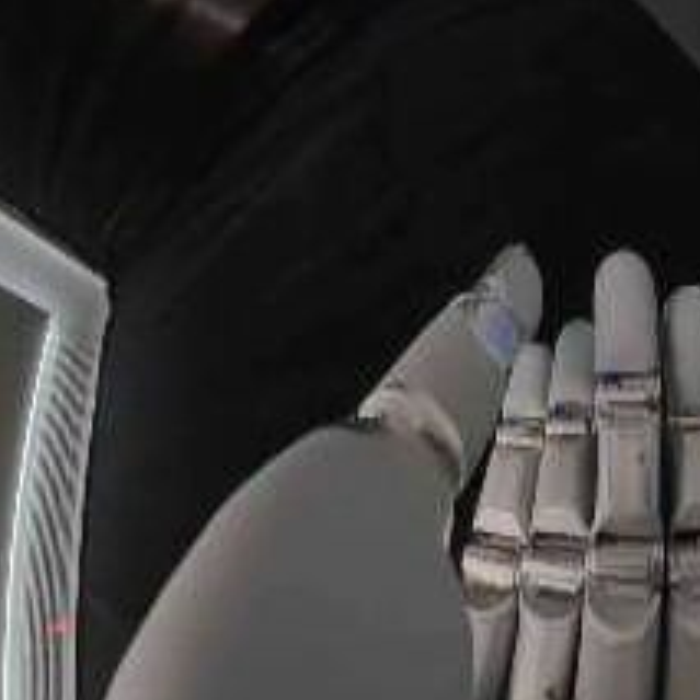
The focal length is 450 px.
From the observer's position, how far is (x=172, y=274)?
4.108 feet

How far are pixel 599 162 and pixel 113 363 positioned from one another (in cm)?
134.7

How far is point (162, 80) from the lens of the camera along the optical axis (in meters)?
1.198

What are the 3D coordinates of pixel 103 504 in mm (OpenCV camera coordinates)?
(-684, 305, 1120)

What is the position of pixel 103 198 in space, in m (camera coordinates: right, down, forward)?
(-0.817, -0.427, 1.403)

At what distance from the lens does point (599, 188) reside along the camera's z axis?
559 mm

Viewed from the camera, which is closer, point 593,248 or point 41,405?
point 593,248

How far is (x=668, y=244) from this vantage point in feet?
1.550

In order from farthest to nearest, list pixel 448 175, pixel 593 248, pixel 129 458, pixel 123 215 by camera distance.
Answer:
pixel 123 215, pixel 129 458, pixel 448 175, pixel 593 248

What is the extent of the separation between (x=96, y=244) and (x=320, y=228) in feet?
3.505

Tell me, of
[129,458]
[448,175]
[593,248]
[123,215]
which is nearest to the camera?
[593,248]

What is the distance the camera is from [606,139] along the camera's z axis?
0.579 meters

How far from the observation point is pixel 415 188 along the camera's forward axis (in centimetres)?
77.0

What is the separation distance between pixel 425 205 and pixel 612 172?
30.0cm

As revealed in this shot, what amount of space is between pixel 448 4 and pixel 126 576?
126.7 cm

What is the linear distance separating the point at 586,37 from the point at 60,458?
151.8 centimetres

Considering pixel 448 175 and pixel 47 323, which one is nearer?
pixel 448 175

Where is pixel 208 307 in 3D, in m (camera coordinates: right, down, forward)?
(-0.333, -0.087, 1.060)

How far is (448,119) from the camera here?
2.574ft

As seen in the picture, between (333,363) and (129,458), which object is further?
(129,458)

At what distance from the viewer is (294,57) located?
1.236m

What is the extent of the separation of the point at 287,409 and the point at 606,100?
65.5 cm

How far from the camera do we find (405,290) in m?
0.705
